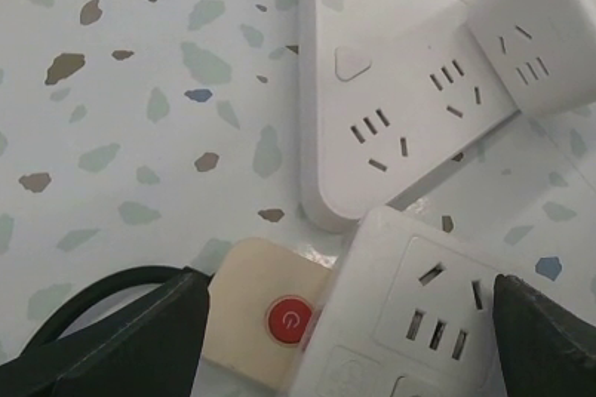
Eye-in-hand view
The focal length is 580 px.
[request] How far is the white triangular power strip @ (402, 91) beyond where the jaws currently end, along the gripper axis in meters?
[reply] ~0.104 m.
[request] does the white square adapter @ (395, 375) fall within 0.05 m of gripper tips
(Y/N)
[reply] Y.
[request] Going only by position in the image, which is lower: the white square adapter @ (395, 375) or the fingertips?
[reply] The white square adapter @ (395, 375).
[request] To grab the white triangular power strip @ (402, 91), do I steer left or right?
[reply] Right.
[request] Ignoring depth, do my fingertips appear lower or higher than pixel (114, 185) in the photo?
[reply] Lower.
